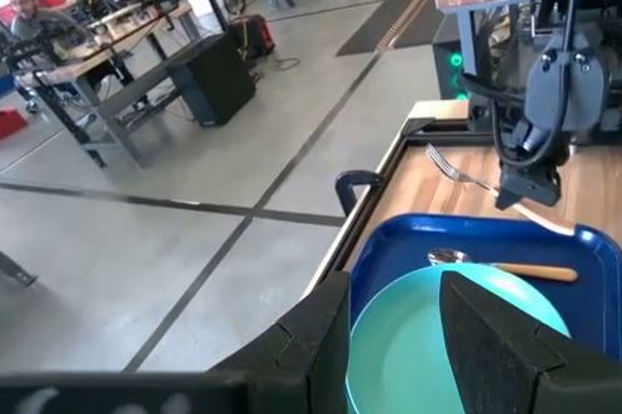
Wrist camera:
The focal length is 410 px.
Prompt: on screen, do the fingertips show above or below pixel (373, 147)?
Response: below

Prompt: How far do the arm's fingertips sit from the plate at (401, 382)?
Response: ~16.0 in

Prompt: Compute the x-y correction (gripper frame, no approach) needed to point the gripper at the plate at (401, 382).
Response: 1.3 in to the right and 11.2 in down

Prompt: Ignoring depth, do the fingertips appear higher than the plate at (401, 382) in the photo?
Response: yes

